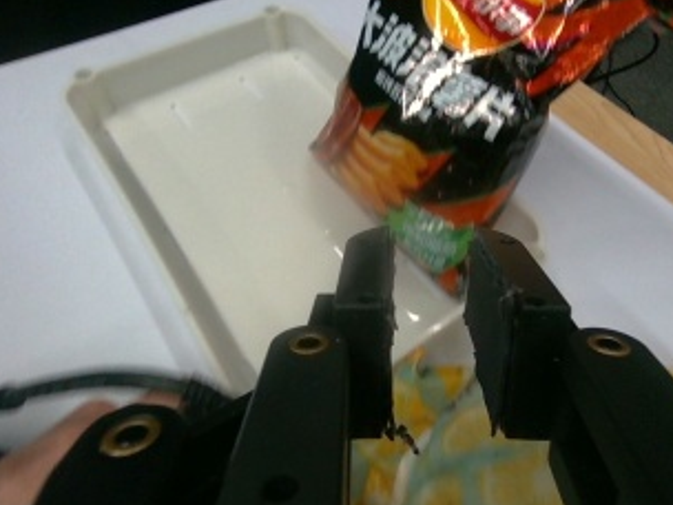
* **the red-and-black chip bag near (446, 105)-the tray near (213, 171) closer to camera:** the red-and-black chip bag
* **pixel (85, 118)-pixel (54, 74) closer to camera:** pixel (85, 118)
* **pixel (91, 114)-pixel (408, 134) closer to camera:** pixel (408, 134)
